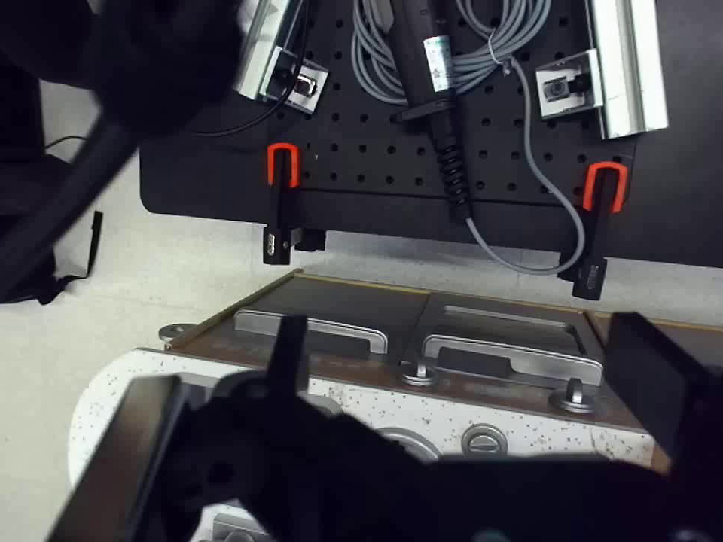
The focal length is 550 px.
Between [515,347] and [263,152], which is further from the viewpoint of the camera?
[515,347]

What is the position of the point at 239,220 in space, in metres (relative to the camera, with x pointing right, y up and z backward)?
(-0.121, 0.050, -0.549)

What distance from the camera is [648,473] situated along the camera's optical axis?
91 millimetres

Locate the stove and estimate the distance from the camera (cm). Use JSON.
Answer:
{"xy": [404, 407], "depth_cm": 68.4}

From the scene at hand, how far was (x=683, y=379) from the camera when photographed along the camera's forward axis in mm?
125

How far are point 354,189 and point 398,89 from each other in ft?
0.308

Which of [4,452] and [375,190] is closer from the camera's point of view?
[375,190]

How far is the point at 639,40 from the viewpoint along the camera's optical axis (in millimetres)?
398

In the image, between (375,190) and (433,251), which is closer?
(375,190)

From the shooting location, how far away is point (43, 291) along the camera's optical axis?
152.3 centimetres

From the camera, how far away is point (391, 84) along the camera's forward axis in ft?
1.520

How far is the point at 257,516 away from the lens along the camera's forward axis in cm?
11.1

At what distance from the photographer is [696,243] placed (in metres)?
0.459

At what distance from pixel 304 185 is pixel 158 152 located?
0.517 ft

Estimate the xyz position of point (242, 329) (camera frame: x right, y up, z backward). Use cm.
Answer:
(-18.7, -9.2, -87.3)

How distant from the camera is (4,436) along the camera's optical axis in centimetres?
176.2

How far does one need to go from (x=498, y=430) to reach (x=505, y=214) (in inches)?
11.92

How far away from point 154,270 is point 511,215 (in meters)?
1.256
